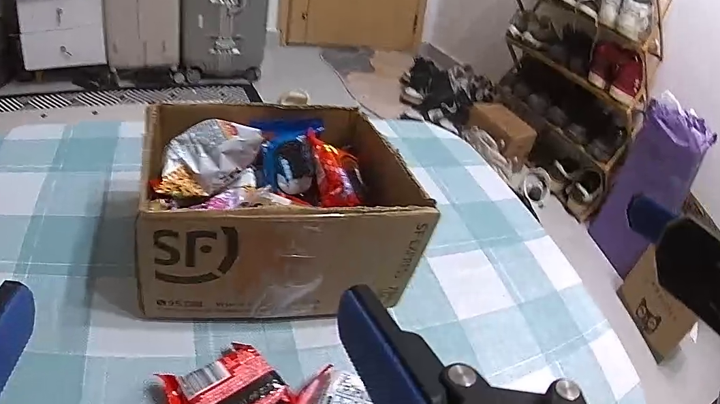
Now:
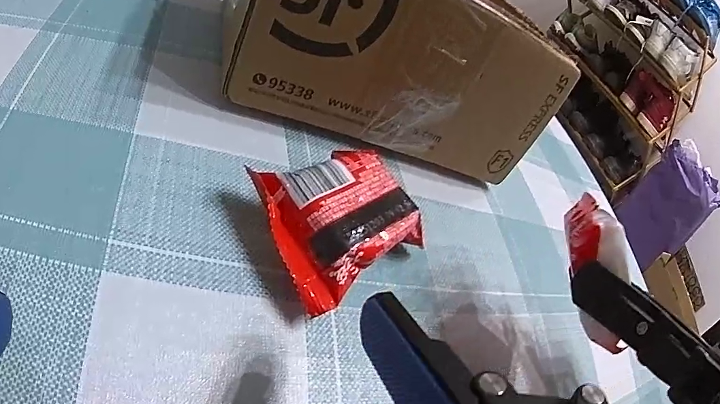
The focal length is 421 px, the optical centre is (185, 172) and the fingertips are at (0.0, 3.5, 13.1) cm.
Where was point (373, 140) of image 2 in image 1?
[263, 316]
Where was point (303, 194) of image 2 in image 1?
[190, 391]
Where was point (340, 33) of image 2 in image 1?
[204, 268]
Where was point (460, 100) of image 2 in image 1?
[322, 276]
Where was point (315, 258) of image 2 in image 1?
out of view
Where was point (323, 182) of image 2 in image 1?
[204, 381]
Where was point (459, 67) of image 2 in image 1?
[310, 260]
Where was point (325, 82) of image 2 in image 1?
[208, 295]
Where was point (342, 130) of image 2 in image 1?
[237, 316]
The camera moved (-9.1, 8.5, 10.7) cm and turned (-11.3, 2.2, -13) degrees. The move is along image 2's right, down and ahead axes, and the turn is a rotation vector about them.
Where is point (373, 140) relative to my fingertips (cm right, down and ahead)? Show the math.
Match in image 1: (263, 316)
Lens distortion: too large to triangulate
Depth by eye: about 25.5 cm
Right of the camera: about 12.3 cm
Down from the camera: about -2.1 cm
From the fingertips = (right, down, depth) - fingertips = (12.3, -2.1, 25.5) - (0.0, 3.5, 13.1) = (12.3, -5.6, 12.4) cm
Between the fingers? no
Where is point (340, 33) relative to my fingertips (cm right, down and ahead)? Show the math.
Match in image 1: (204, 268)
Lens distortion: too large to triangulate
Depth by eye: about 20.6 cm
Right of the camera: about 8.3 cm
Down from the camera: about -7.5 cm
From the fingertips = (right, down, depth) - fingertips = (8.3, -7.5, 20.6) - (0.0, 3.5, 13.1) = (8.3, -11.0, 7.5) cm
Between the fingers? no
